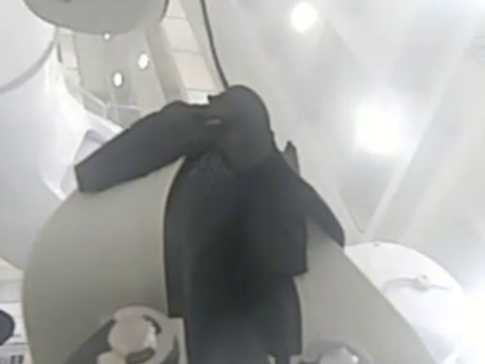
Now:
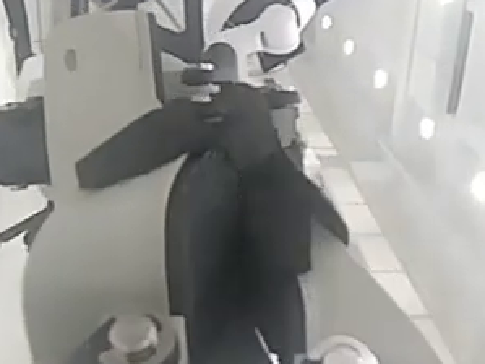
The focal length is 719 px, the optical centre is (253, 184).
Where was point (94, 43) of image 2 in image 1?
moved
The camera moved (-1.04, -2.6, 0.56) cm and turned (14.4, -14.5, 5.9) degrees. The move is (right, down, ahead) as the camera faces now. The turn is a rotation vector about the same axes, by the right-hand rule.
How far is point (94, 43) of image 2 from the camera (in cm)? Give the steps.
Match in image 1: it moved, so can't triangulate
Estimated depth ≈ 15.7 cm
